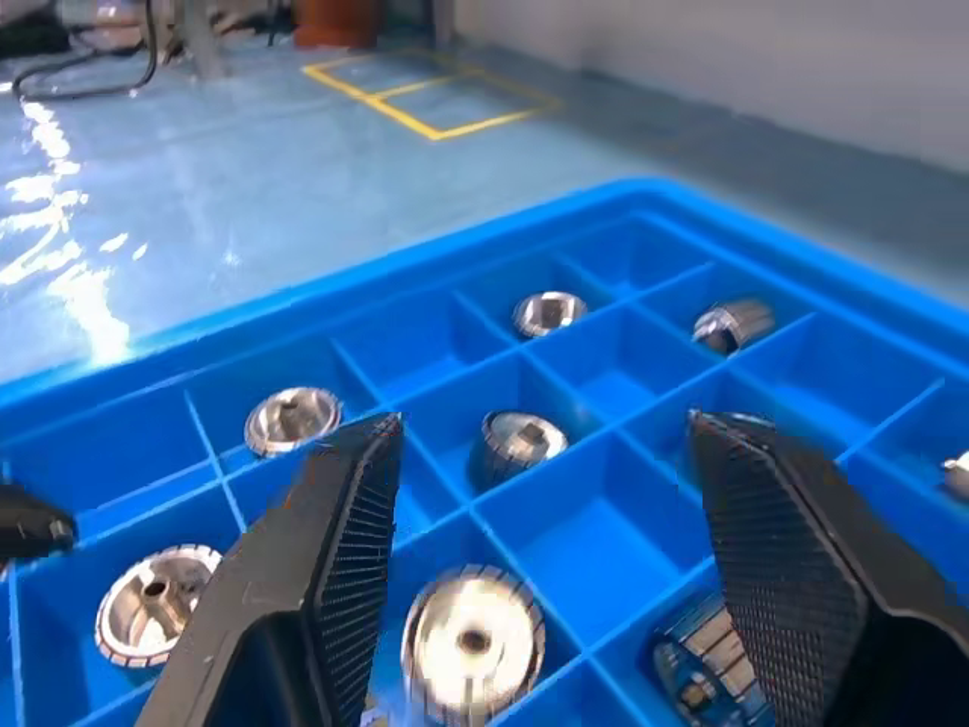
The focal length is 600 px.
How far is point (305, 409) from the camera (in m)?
0.22
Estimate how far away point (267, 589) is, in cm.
6.2
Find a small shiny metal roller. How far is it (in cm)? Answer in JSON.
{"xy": [473, 650], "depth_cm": 16.2}
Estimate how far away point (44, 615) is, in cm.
17.0
